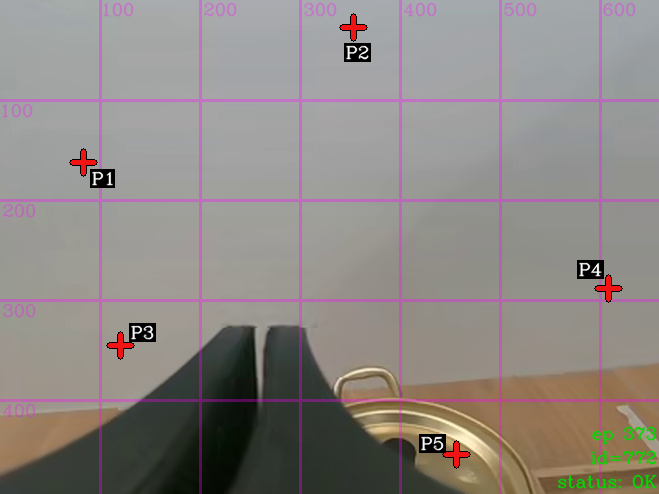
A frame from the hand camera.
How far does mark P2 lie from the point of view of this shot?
~45.9cm.
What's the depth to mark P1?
~48.8cm.
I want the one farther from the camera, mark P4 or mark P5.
Mark P4.
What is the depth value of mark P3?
~56.4cm.
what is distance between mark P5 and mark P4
~26.1cm.
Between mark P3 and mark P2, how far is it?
~35.3cm.
